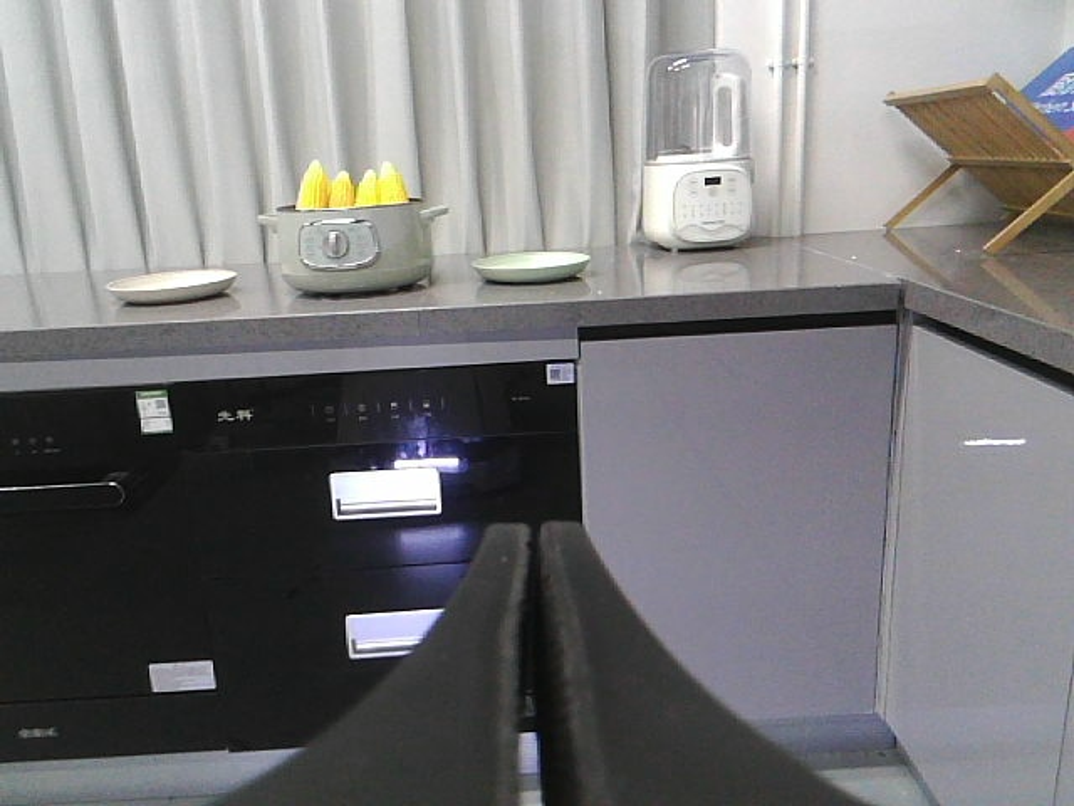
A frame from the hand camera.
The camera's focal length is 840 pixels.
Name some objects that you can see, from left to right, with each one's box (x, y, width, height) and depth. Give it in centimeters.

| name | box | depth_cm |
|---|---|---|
| white plate | [106, 269, 131, 35] | 128.2 |
| gray cooking pot | [258, 200, 190, 94] | 123.3 |
| yellow corn cob | [295, 160, 34, 50] | 135.9 |
| yellow corn cob | [327, 171, 27, 37] | 138.4 |
| yellow corn cob | [354, 170, 25, 37] | 139.3 |
| yellow corn cob | [378, 161, 31, 44] | 137.5 |
| white plate | [472, 252, 119, 32] | 130.0 |
| white blender | [643, 49, 110, 201] | 153.3 |
| wooden folding rack | [884, 74, 190, 181] | 140.3 |

